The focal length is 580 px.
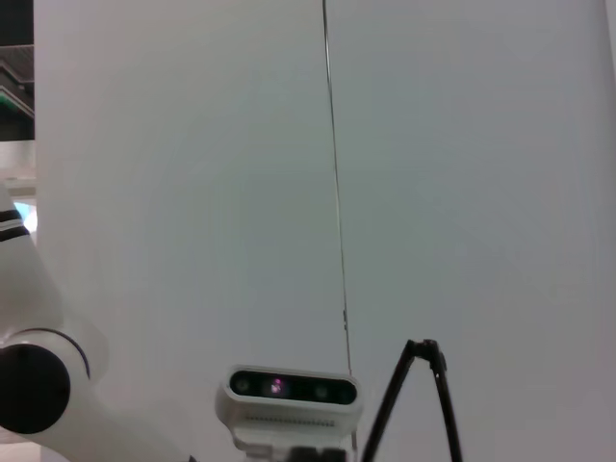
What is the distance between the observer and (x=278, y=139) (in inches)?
30.18

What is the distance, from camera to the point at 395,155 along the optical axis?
0.758m

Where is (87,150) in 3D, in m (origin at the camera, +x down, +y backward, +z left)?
(-0.108, -0.772, 0.299)

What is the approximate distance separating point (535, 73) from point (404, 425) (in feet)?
1.572

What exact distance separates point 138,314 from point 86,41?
1.204 ft

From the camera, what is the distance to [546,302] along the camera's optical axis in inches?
29.45

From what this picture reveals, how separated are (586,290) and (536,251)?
0.079m

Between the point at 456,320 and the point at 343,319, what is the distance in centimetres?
14.5

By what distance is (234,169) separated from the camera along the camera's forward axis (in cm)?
76.7

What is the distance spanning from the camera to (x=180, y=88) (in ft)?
2.538

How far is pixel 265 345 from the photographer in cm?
75.5

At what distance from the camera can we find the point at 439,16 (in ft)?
2.469

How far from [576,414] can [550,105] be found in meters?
0.393

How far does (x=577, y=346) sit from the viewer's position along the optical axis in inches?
29.36

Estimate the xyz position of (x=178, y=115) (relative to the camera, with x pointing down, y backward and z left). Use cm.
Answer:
(-15.4, -77.3, 18.0)

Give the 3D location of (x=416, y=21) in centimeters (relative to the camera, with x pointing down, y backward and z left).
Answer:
(-27.1, -75.3, -13.0)

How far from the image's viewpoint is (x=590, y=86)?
0.745 m

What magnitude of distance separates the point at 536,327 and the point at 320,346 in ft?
0.908
